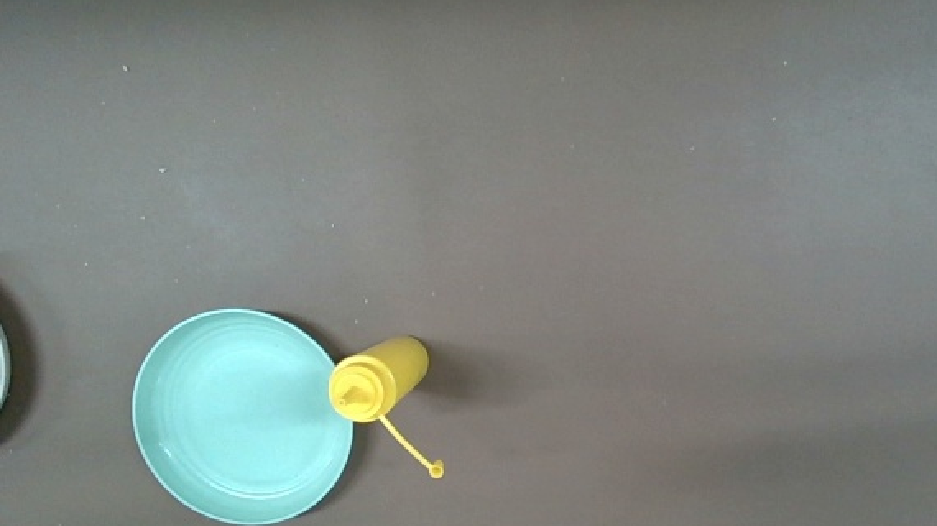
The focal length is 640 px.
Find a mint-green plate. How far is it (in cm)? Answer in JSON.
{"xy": [242, 436], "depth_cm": 58.5}
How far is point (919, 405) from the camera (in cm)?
57.6
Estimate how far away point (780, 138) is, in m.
0.542
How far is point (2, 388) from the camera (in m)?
0.569
